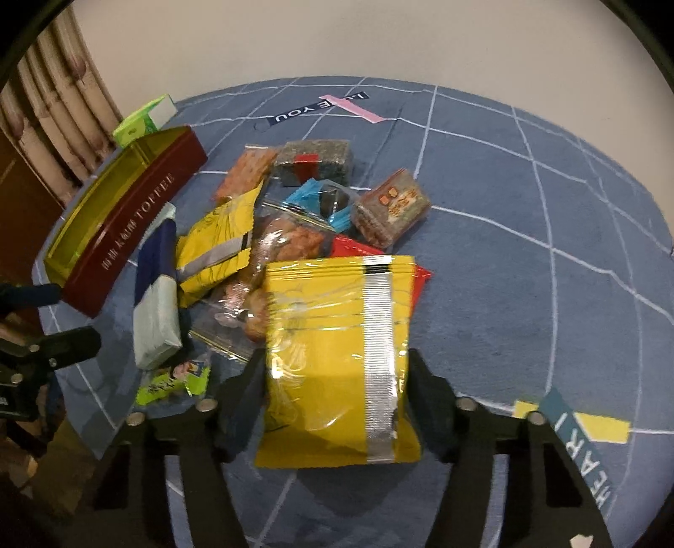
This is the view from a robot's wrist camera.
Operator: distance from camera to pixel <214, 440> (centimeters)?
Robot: 6.1
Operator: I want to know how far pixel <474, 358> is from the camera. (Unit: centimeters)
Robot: 12.7
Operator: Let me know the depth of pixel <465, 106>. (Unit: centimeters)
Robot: 25.9
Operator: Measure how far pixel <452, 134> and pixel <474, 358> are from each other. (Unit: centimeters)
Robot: 23.1
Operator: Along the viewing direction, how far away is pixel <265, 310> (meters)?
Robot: 0.135
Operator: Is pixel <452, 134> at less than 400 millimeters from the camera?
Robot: Yes.
